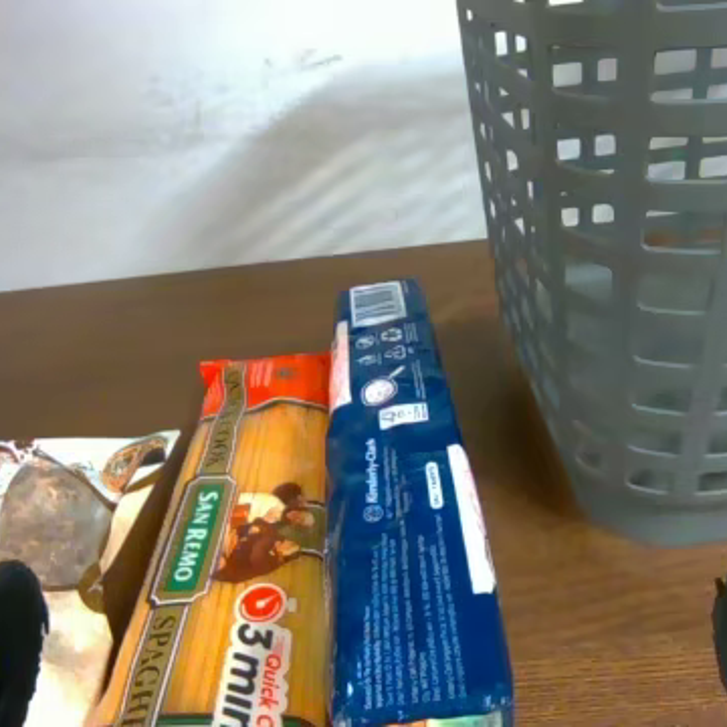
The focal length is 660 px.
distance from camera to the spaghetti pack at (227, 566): 28.4 cm.
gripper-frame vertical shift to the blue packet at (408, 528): 8.2 cm down.
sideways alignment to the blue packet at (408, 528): 0.3 cm right.
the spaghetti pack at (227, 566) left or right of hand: Left.
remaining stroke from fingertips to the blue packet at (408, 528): 11.2 cm.
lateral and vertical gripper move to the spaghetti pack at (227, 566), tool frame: 7.5 cm left, 13.1 cm down.
